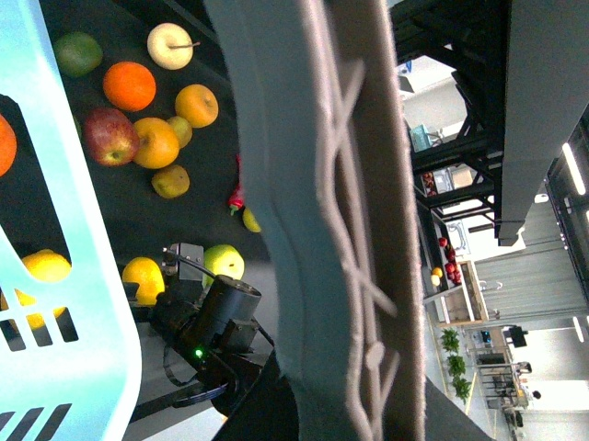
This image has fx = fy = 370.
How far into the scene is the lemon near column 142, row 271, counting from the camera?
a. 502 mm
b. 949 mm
a

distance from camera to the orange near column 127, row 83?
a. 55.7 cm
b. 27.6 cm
a

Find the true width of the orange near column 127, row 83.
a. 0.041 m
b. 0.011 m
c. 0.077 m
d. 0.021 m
c

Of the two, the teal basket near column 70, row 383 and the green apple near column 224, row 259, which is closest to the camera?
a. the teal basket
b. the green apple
a

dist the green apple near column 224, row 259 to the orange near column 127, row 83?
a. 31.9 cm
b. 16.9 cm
a

